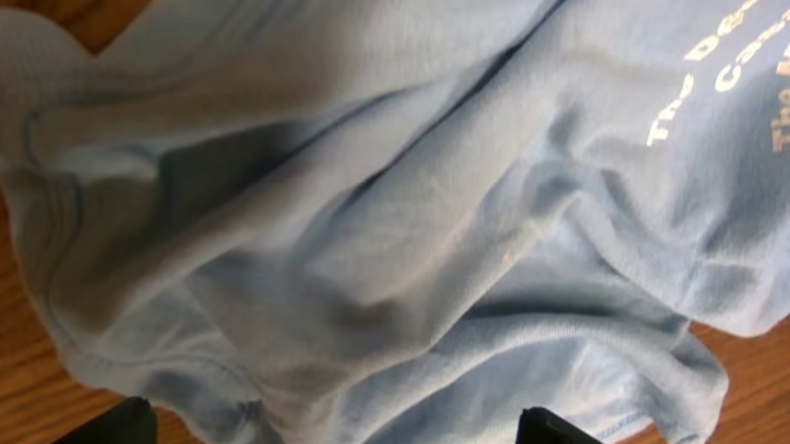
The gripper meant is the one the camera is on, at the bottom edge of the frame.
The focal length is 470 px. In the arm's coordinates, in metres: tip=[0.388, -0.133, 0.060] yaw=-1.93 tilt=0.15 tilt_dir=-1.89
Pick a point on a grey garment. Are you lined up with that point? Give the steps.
Grey garment: at (390, 211)
Where the gripper would land: (308, 278)
Gap right in the image ~ 0.026 m
Gap up in the image ~ 0.021 m
Image right, in the arm's axes = (cos(yaw), sin(yaw)) = (cos(-1.93), sin(-1.93)) = (-0.352, -0.936)
Image up, in the arm's axes = (-sin(yaw), cos(yaw)) = (0.936, -0.352)
Move = gap right * image right + gap up * image up = 0.026 * (-0.352, -0.936) + 0.021 * (0.936, -0.352) = (0.011, -0.032) m
Target = tip + move = (0.388, -0.133) + (0.011, -0.032) = (0.399, -0.165) m
Distance to move = sqrt(0.011**2 + (-0.032)**2) = 0.034 m
Lined up (within 0.02 m)? 0.034 >= 0.02, so no
